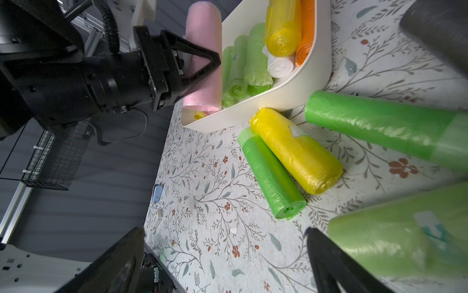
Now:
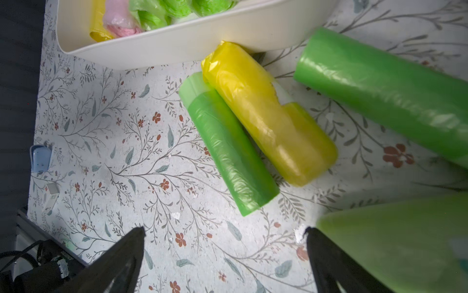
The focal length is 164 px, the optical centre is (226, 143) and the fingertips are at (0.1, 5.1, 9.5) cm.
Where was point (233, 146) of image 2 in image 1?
[268, 168]
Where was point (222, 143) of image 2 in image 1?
[261, 166]
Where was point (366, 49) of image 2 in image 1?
[344, 97]
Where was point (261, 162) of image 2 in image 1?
[292, 182]
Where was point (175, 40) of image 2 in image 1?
[235, 112]
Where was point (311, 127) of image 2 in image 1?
[317, 148]
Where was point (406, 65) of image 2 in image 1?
[371, 101]
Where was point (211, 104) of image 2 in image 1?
[255, 144]
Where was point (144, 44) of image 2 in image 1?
[220, 116]
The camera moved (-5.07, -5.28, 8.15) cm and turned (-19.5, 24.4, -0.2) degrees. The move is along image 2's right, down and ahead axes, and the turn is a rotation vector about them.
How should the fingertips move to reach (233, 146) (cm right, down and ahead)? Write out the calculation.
Same point in image 1: (268, 168)
Lens distortion: small
With the camera's turn undone = (268, 168) rotated by (19.5, -24.4, 0.2) degrees = (196, 111)
Parallax in x = 196 − 233 = -37 px
Pixels from centre = 196 − 226 = -30 px
Depth = (focal length × move right − pixels from centre × move ahead) / parallax = (164 × (-5.07) − (-30) × 8.15) / (-37) = (-831.48 − (-244.5)) / (-37) = -586.98 / (-37) = 15.9 cm
Right of the camera = (x − centre x) × depth / focal length = (233 − 226) × 15.9 / 164 = 0.7 cm
Down from the camera = (y − centre y) × depth / focal length = (146 − 143) × 15.9 / 164 = 0.3 cm
From the fingertips = (right, down, depth) − fingertips = (0.7, 0.3, 15.9) − (0.1, 5.1, 9.5) = (0.6, -4.8, 6.4) cm
If I closed now, would that point be between the fingertips? no
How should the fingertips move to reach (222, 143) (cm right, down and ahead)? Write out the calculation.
Same point in image 1: (261, 166)
Lens distortion: small, but non-square pixels can throw off triangulation
Depth ≈ 15.9 cm
Right of the camera = (x − centre x) × depth / focal length = (222 − 226) × 15.9 / 164 = -0.4 cm
Down from the camera = (y − centre y) × depth / focal length = (143 − 143) × 15.9 / 164 = 0.0 cm
From the fingertips = (right, down, depth) − fingertips = (-0.4, 0.0, 15.9) − (0.1, 5.1, 9.5) = (-0.5, -5.1, 6.4) cm
If I closed now, would that point be between the fingertips? no
